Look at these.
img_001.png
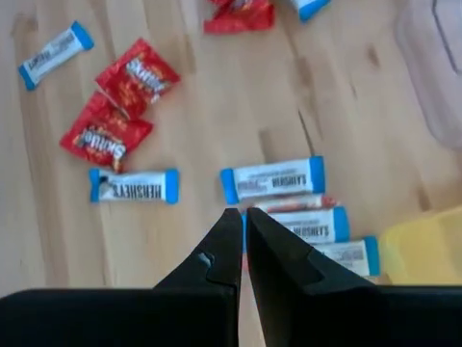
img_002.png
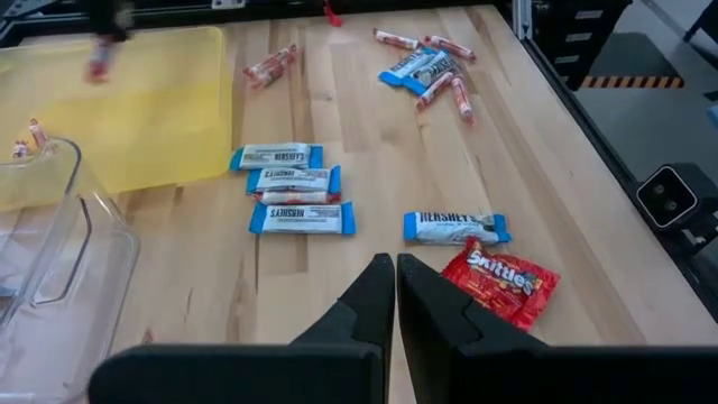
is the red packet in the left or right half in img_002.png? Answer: right
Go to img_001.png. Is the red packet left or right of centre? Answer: left
